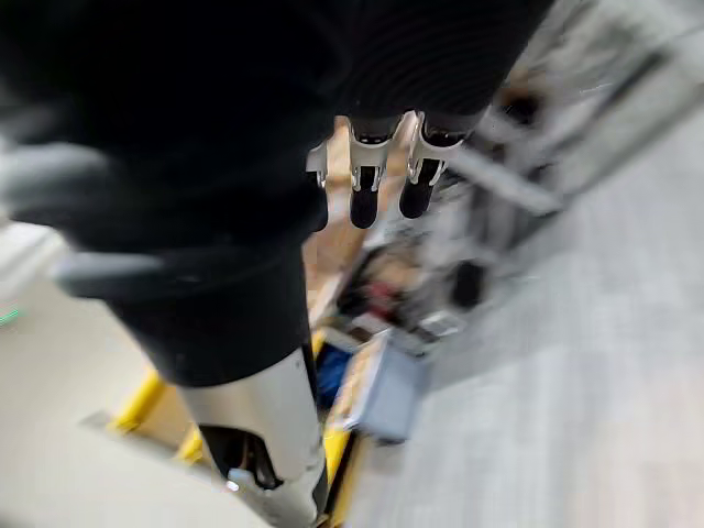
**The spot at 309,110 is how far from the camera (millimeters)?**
56 mm

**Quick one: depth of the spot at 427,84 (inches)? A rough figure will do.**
3 in

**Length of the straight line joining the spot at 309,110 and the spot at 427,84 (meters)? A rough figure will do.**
0.03 m

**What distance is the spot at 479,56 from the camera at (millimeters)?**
65 mm

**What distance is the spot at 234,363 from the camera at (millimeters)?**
71 mm

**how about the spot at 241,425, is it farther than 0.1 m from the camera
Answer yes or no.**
No

